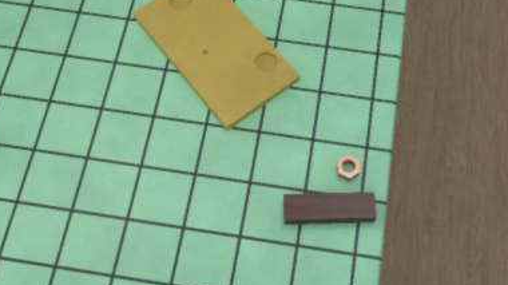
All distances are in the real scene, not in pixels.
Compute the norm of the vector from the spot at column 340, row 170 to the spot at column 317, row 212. 0.05 metres
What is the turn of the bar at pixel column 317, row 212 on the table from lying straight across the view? 1 deg
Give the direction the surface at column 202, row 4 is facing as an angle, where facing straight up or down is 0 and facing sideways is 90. 0 deg
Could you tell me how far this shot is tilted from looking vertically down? 23 deg
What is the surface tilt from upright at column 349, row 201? 90 deg
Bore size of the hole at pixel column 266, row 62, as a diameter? 0.02 metres
